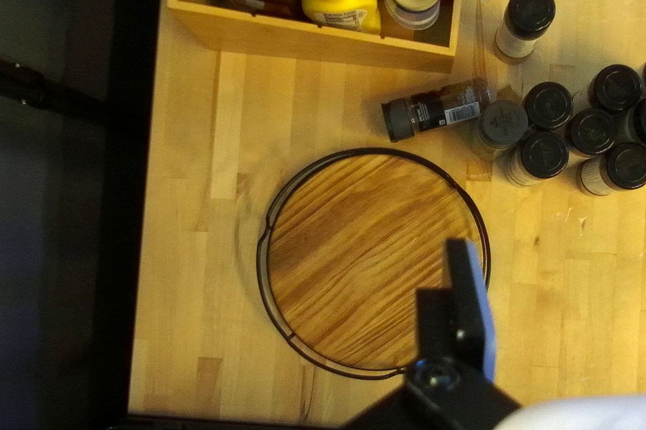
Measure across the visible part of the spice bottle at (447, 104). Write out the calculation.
Physical span ≈ 11.5 cm
Opposite edges: (385, 123), (489, 92)
Span in pixels = √((489 − 385)² + (123 − 92)²) = 109 px
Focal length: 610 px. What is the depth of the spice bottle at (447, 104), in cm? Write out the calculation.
Distance from the camera = focal length × physical span ÷ span in pixels = 610 × 11.5 ÷ 109 = 64.4 cm
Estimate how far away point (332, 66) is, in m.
0.679
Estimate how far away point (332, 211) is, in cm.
64.8
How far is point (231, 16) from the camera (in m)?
0.567
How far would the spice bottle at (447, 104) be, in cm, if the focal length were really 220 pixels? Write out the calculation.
Distance from the camera = focal length × physical span ÷ span in pixels = 220 × 11.5 ÷ 109 = 23.2 cm
